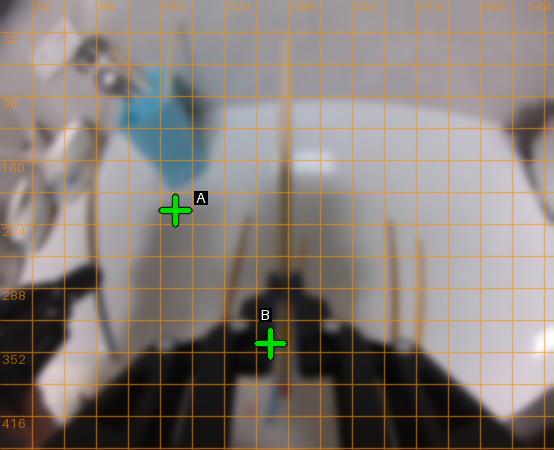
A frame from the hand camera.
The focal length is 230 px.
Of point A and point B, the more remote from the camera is point A.
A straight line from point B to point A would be 292 mm long.
